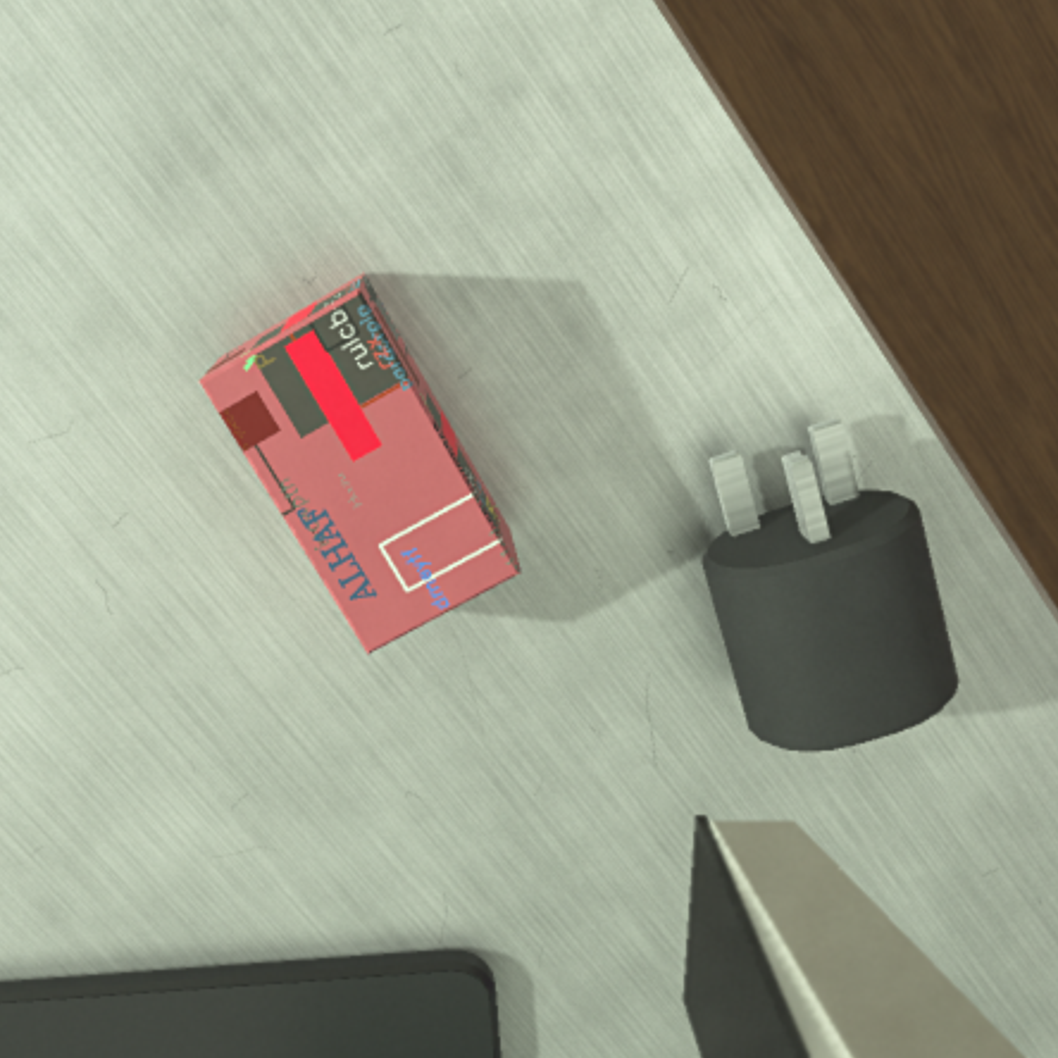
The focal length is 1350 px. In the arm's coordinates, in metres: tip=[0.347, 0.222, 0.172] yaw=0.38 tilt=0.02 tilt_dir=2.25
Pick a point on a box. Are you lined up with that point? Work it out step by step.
Box: at (363, 465)
Going straight down, the gripper lands at: (361, 455)
Offset right in the image ≈ 0.000 m
Offset up in the image ≈ -0.002 m
Image right, in the arm's axes = (cos(yaw), sin(yaw)) = (cos(0.38), sin(0.38)) = (0.929, 0.371)
Image up, in the arm's axes = (-sin(yaw), cos(yaw)) = (-0.371, 0.929)
Move = offset right × image right + offset up × image up = 0.000 × (0.929, 0.371) + (-0.002) × (-0.371, 0.929) = (0.001, -0.002) m
Goal = tip + move = (0.347, 0.222) + (0.001, -0.002) = (0.348, 0.220) m
Length of the move = √(0.001² + (-0.002)²) = 0.002 m
Lined up (within 0.02 m)? 0.002 < 0.02, so yes
